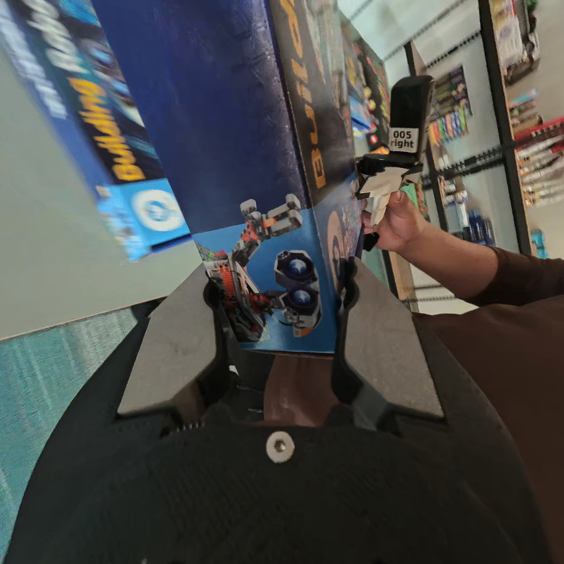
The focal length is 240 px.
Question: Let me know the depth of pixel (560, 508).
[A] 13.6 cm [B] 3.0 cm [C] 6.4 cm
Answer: A

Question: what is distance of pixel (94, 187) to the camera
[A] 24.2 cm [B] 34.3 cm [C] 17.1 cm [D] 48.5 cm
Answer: A

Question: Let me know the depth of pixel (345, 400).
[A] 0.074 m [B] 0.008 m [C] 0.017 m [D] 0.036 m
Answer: A

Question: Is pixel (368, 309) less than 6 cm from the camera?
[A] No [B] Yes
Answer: A

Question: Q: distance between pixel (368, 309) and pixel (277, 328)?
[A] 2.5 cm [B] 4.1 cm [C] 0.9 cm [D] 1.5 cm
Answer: B

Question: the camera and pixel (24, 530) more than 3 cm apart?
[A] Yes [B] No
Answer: A

